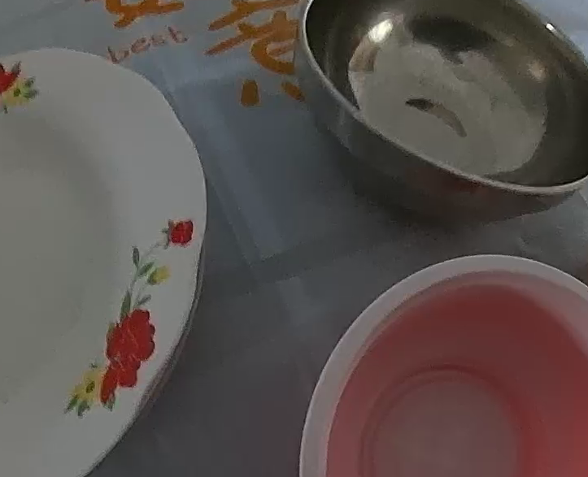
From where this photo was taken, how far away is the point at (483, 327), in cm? I'd say 15.2 cm.
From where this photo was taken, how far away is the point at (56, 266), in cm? I'd say 16.7 cm.
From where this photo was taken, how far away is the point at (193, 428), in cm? I'd say 16.0 cm.
